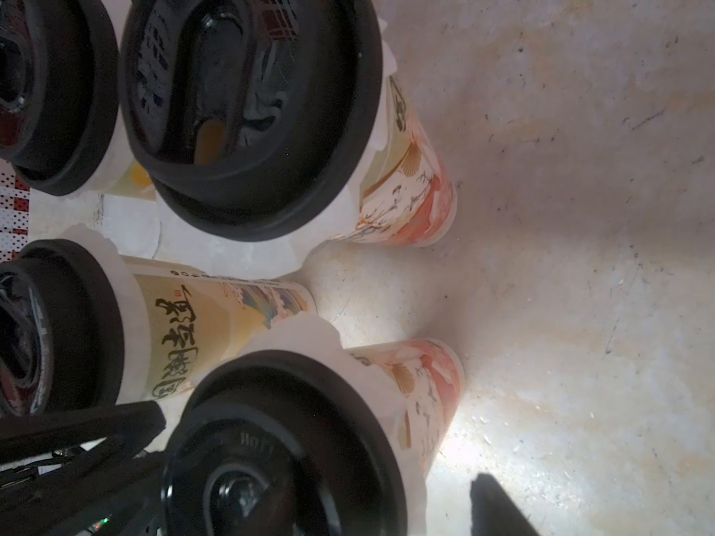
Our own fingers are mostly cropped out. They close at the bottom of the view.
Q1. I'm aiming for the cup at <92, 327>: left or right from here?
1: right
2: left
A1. 2

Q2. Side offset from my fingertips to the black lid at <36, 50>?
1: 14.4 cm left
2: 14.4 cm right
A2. 1

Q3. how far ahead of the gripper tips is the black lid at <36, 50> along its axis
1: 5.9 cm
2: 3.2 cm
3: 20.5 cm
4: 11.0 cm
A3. 4

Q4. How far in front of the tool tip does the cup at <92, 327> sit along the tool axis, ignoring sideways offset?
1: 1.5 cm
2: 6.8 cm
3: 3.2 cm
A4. 2

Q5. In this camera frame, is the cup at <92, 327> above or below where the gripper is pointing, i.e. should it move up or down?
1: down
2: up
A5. 2

